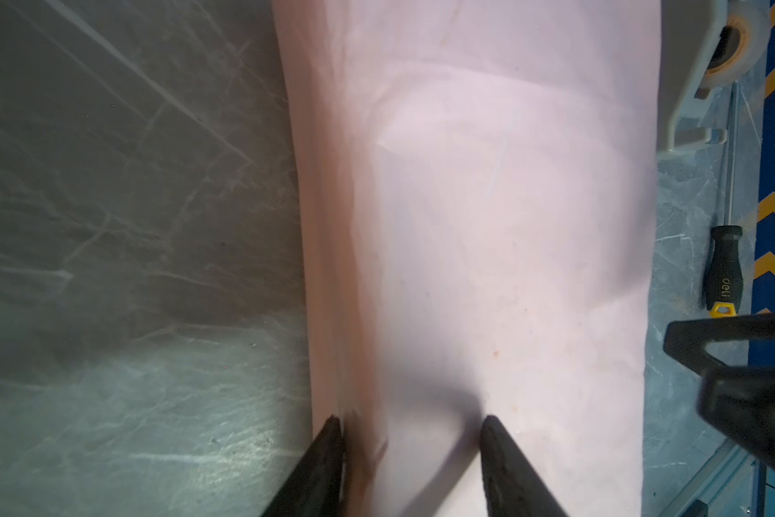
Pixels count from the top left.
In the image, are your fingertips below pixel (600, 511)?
no
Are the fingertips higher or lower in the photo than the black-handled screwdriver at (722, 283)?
lower
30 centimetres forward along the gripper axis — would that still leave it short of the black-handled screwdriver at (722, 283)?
no
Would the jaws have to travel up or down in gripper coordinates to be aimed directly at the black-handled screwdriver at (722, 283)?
down
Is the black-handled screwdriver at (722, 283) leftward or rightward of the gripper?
right
